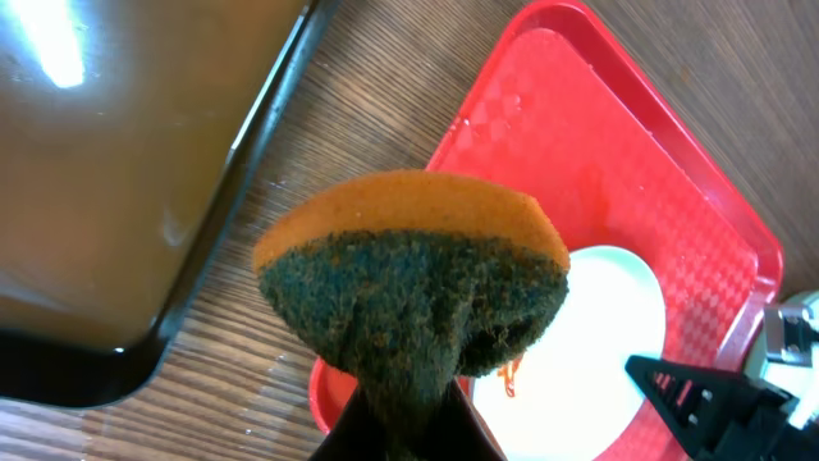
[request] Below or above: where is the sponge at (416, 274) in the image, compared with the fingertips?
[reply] above
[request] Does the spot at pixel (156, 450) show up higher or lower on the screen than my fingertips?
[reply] lower
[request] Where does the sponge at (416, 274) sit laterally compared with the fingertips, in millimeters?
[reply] right: 2 mm
